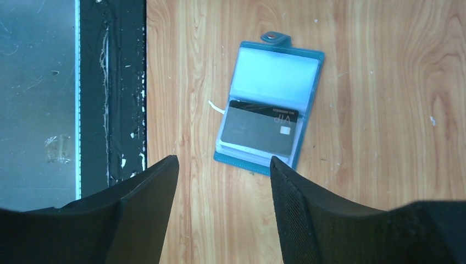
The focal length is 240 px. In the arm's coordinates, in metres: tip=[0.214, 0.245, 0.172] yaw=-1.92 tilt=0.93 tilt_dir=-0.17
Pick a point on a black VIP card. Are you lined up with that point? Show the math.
Black VIP card: pixel (259, 128)
Spot straight below the gripper: (253, 152)
Offset right in the picture ≈ 0.006 m
Offset up in the picture ≈ 0.027 m
Picture right, in the arm's axes = (cos(yaw), sin(yaw)) = (cos(-1.92), sin(-1.92)) = (-0.342, -0.940)
Picture up, in the arm's axes = (-sin(yaw), cos(yaw)) = (0.940, -0.342)
Move = offset right · picture right + offset up · picture up = 0.006 · (-0.342, -0.940) + 0.027 · (0.940, -0.342) = (0.023, -0.015) m
Target = tip + move = (0.214, 0.245) + (0.023, -0.015) = (0.237, 0.230) m
Distance to move = √(0.023² + (-0.015)²) = 0.027 m
Lined up (within 0.02 m)? 0.027 ≥ 0.02, so no
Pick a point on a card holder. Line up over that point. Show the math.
Card holder: pixel (277, 69)
Spot straight below the gripper: (253, 152)
Offset right in the picture ≈ 0.028 m
Offset up in the picture ≈ 0.099 m
Picture right, in the arm's axes = (cos(yaw), sin(yaw)) = (cos(-1.92), sin(-1.92)) = (-0.342, -0.940)
Picture up, in the arm's axes = (-sin(yaw), cos(yaw)) = (0.940, -0.342)
Move = offset right · picture right + offset up · picture up = 0.028 · (-0.342, -0.940) + 0.099 · (0.940, -0.342) = (0.083, -0.060) m
Target = tip + move = (0.214, 0.245) + (0.083, -0.060) = (0.297, 0.185) m
Distance to move = √(0.083² + (-0.060)²) = 0.102 m
Already lined up (within 0.02 m)? 0.102 ≥ 0.02, so no
